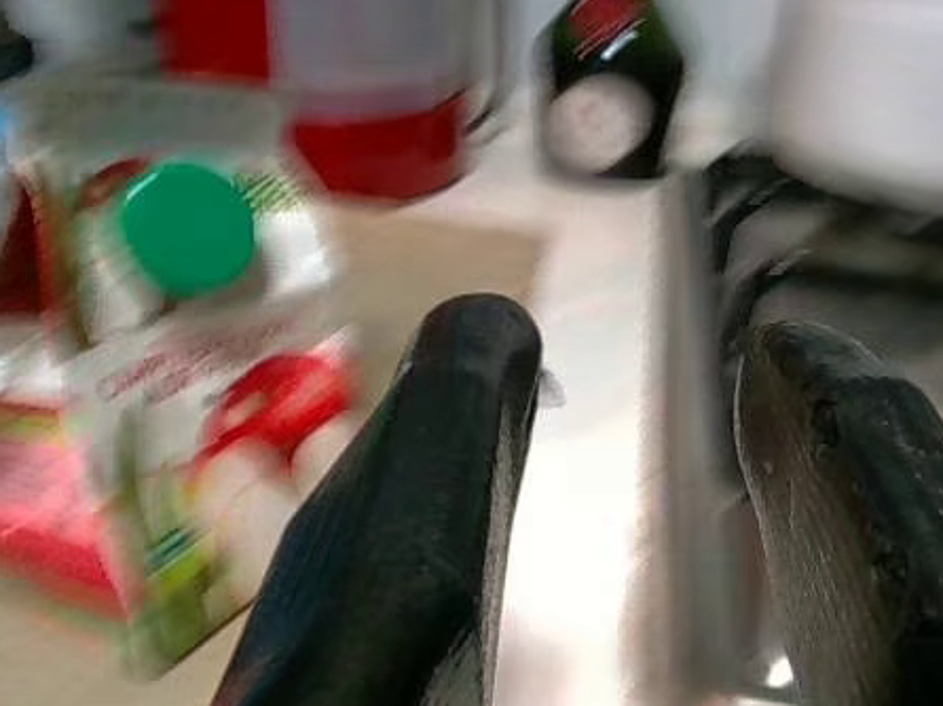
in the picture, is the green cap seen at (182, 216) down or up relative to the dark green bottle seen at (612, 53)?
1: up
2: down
2
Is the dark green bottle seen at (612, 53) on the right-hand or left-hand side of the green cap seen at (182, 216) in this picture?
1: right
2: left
1
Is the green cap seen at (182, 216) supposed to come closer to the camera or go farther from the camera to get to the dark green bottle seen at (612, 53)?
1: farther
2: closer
1
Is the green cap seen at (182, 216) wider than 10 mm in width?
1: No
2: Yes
2
